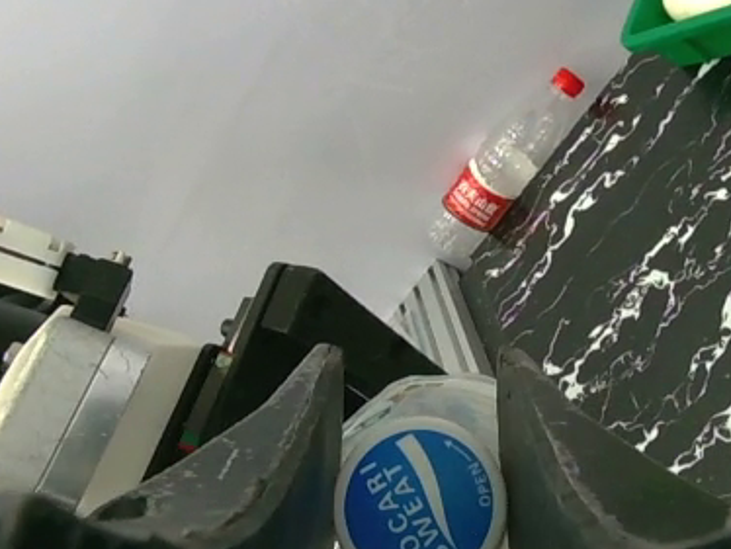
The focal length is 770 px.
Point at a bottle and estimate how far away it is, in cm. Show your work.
Position in the image: (520, 145)
Edge pixels: (438, 253), (574, 74)
Size in pixels = sqrt((574 - 438)^2 + (253 - 74)^2) = 225 px
Real size ≈ 23.9 cm
Depth = focal length * real size / size in pixels = 770 * 23.9 / 225 = 81.8 cm
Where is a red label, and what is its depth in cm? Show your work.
Position in the image: (473, 204)
Edge pixels: (456, 183), (497, 222)
Size in pixels = sqrt((497 - 456)^2 + (222 - 183)^2) = 57 px
Real size ≈ 6.0 cm
Depth = focal length * real size / size in pixels = 770 * 6.0 / 57 = 81.1 cm
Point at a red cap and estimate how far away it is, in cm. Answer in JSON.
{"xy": [569, 83], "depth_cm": 76.5}
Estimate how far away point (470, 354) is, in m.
0.760
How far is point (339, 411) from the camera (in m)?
0.106
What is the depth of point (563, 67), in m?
0.789
